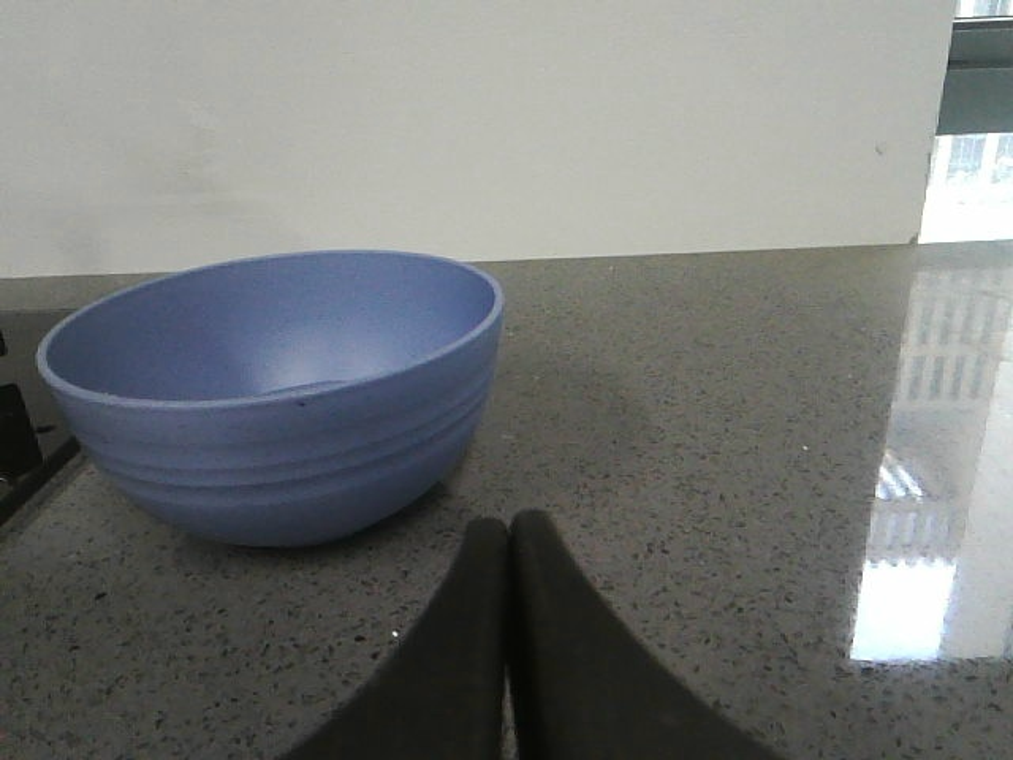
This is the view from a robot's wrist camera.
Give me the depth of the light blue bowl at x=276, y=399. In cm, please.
about 19.8 cm

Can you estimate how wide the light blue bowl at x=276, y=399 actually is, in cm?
about 12.2 cm

